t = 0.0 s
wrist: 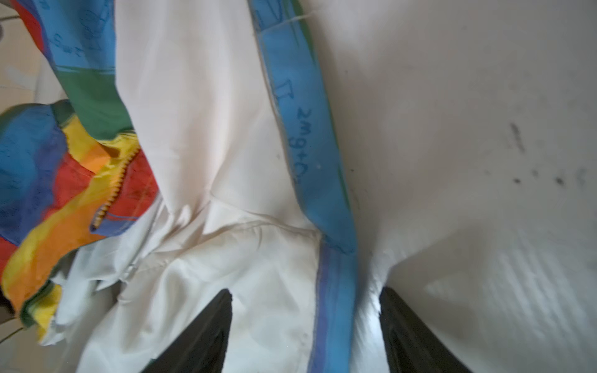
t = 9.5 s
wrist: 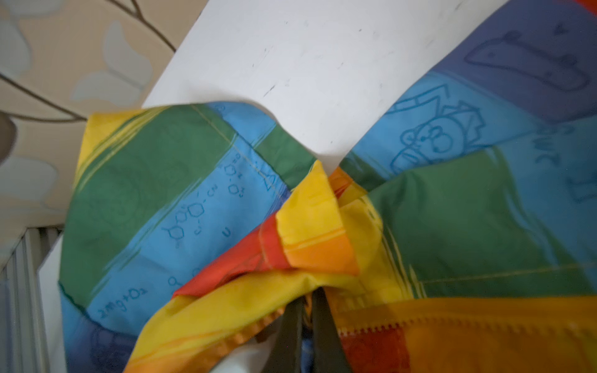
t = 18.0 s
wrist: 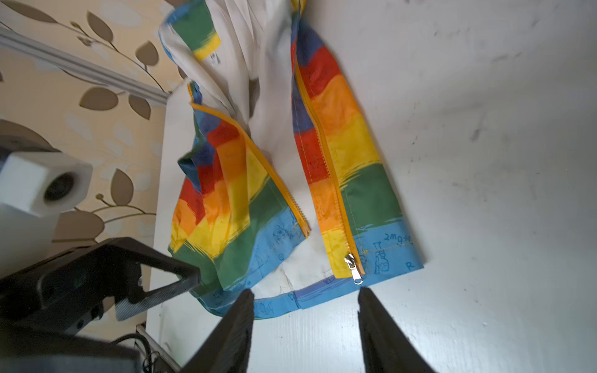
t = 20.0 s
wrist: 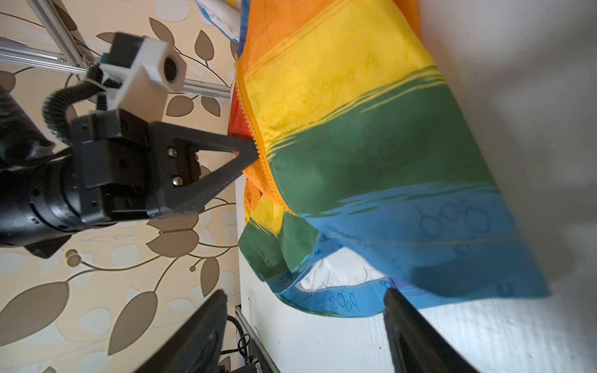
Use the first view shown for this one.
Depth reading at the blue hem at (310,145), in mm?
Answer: 87 millimeters
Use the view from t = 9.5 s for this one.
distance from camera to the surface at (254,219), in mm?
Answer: 133 millimeters
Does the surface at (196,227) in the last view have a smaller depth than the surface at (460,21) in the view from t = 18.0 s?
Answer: no
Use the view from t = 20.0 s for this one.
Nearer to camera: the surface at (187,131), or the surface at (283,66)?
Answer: the surface at (283,66)
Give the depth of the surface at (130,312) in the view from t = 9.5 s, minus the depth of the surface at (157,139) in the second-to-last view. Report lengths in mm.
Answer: -645 millimeters
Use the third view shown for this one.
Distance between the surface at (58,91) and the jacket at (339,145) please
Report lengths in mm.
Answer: 851 millimeters
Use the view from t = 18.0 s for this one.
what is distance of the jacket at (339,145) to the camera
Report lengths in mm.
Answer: 241 millimeters
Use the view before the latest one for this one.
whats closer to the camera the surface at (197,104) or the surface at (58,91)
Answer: the surface at (197,104)
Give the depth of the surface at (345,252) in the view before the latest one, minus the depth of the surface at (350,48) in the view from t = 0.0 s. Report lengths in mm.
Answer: 131 millimeters
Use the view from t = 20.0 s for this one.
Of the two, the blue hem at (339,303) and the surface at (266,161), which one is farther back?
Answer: the blue hem at (339,303)
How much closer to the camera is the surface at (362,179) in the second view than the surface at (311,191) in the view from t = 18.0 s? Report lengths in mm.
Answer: 140 millimeters
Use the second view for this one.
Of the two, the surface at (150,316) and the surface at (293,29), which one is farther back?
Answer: the surface at (293,29)
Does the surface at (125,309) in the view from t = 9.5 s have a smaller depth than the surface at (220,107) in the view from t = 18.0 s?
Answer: yes
